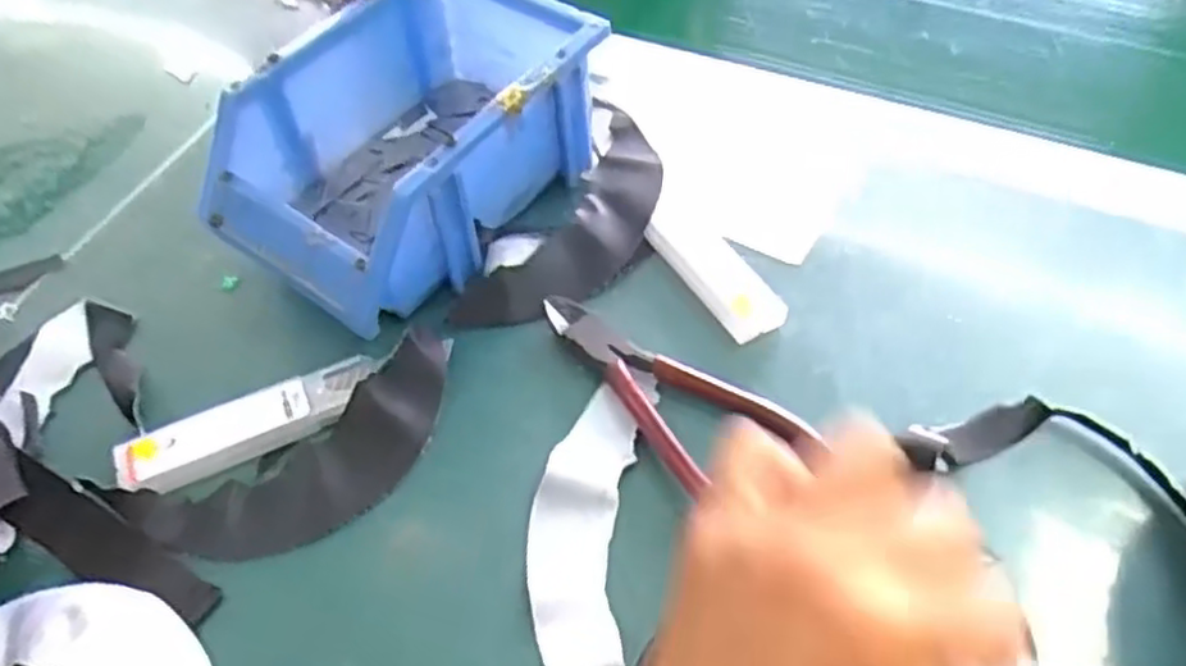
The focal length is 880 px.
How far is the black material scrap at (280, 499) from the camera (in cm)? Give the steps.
Opposite edges: (116, 511), (447, 342)
Physical span ≈ 15.3 cm
Span in the image = √((447 - 116)² + (511 - 342)²) = 372 px
Distance = focal length · physical span / span in the image = 880 · 15.3 / 372 = 36.2 cm
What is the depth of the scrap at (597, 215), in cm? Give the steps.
Opposite edges: (621, 109), (467, 329)
Physical span ≈ 13.1 cm
Span in the image = √((621 - 467)² + (329 - 109)²) = 269 px
Distance = focal length · physical span / span in the image = 880 · 13.1 / 269 = 42.9 cm
